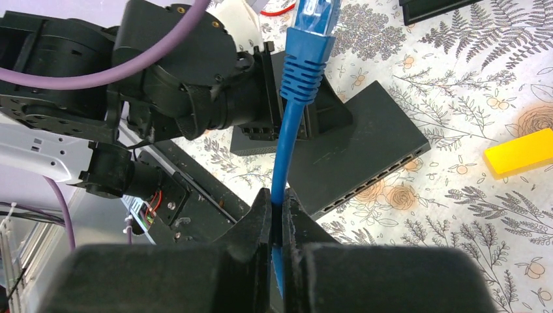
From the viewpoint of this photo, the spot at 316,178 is thirty-four centimetres away.
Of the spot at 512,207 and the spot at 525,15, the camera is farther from the spot at 525,15.
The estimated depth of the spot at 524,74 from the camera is twenty-eight centimetres.
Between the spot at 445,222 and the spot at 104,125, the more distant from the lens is the spot at 445,222.
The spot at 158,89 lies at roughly eighteen centimetres from the camera.
